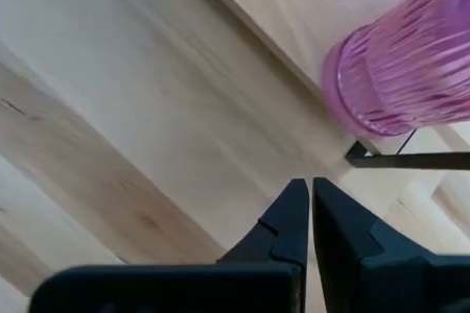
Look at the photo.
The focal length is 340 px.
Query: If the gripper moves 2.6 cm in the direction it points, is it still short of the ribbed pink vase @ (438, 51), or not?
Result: yes
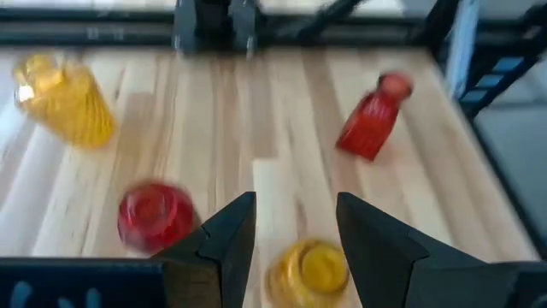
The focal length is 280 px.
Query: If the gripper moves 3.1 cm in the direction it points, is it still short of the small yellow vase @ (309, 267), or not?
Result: yes
